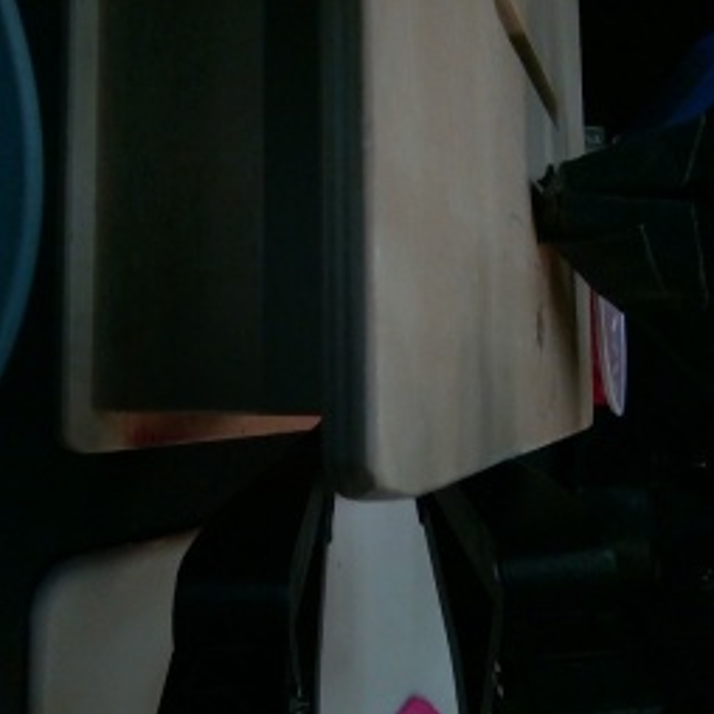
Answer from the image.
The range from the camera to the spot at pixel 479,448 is 0.080 meters.
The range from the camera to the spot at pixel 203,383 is 0.085 meters.
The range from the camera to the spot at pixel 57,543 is 0.101 meters.
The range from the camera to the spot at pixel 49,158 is 0.100 meters.
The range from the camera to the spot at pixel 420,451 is 0.064 meters.
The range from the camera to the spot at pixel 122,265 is 0.099 meters.
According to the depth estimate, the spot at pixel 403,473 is 0.060 meters from the camera.
